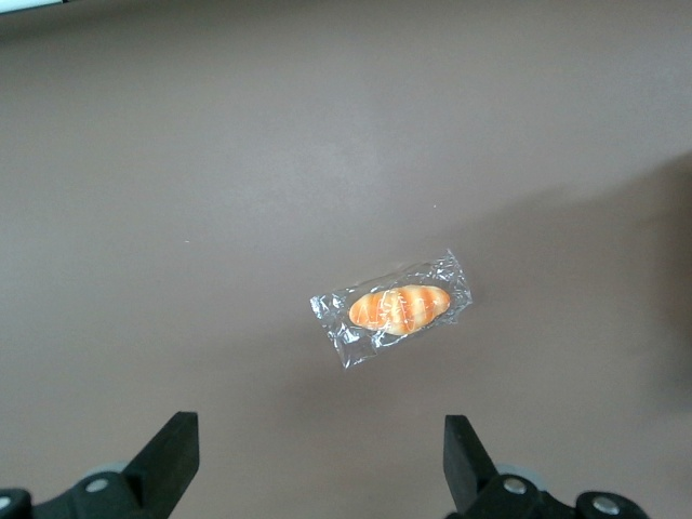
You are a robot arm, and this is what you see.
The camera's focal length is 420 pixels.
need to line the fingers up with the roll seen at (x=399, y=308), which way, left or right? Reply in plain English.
To grasp the roll seen at (x=399, y=308), the jaws have to slide right.
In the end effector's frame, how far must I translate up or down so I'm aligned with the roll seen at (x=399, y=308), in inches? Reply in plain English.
The TCP, moving up or down in the gripper frame to center on the roll seen at (x=399, y=308), needs to go 2.6 inches down.
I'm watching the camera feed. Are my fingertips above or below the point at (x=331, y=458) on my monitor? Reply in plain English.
The fingertips appear above the point at (x=331, y=458) in the photo.
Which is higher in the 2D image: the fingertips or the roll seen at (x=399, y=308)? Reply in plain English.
In the 2D image, the roll seen at (x=399, y=308) appears higher than the fingertips.
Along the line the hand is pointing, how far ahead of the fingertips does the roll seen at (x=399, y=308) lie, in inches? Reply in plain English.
The along-axis distance from the fingertips to the roll seen at (x=399, y=308) works out to 14.7 inches.
